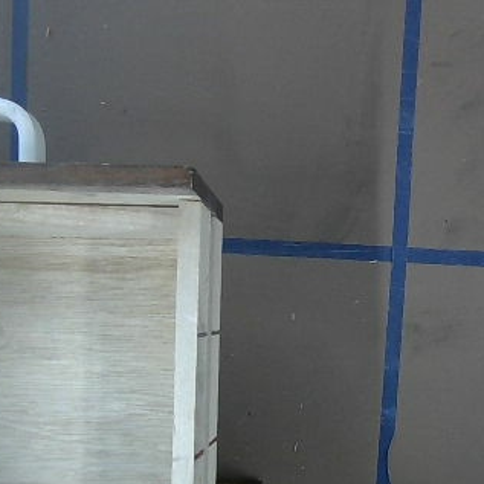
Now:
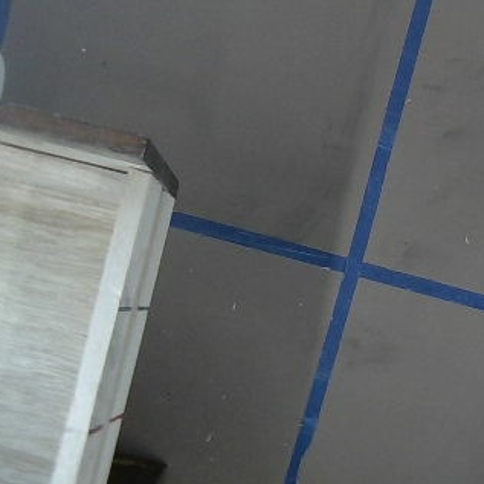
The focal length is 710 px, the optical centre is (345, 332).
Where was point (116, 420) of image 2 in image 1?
[213, 443]
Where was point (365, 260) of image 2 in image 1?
[410, 245]
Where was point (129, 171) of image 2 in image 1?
[179, 204]
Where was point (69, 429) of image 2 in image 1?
[176, 458]
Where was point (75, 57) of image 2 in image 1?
[96, 113]
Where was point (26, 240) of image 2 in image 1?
[95, 291]
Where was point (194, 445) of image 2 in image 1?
[283, 457]
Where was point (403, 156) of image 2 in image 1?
[426, 136]
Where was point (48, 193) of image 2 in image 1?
[106, 242]
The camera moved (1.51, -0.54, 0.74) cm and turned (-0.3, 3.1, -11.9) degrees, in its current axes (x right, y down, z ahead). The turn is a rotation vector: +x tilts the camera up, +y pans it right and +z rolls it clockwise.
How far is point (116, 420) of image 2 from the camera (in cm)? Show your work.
Match in image 1: (213, 443)
Lens distortion: small
With the camera's turn undone = (213, 443) rotated by (0.3, -3.1, 11.9) degrees = (153, 407)
Disparity in x = 153 - 116 = 37 px
Pixels from centre = 153 - 345 = -192 px
Depth = (focal length * move right - pixels from centre * move ahead) / disparity = (710 * 1.51 - (-192) * 0.74) / 37 = (1072.1 - (-142.08)) / 37 = 1214.18 / 37 = 32.8 cm
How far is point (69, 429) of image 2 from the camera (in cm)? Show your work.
Match in image 1: (176, 458)
Lens distortion: small
With the camera's turn undone = (176, 458) rotated by (0.3, -3.1, 11.9) degrees = (113, 414)
Disparity in x = 113 - 69 = 44 px
Pixels from centre = 113 - 345 = -232 px
Depth = (focal length * move right - pixels from centre * move ahead) / disparity = (710 * 1.51 - (-232) * 0.74) / 44 = (1072.1 - (-171.68)) / 44 = 1243.78 / 44 = 28.3 cm
